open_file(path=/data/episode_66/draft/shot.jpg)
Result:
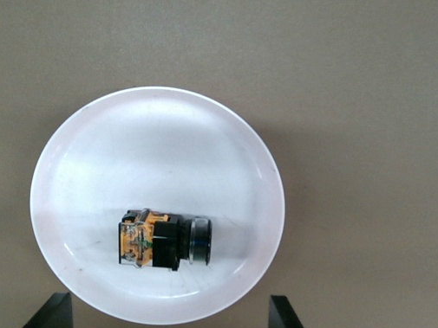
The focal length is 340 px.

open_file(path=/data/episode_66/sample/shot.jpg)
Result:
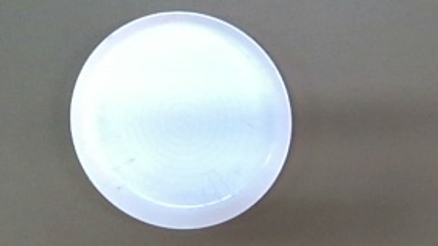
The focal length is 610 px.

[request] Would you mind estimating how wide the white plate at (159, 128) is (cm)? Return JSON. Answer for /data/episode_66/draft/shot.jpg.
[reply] {"estimate_cm": 18.5}
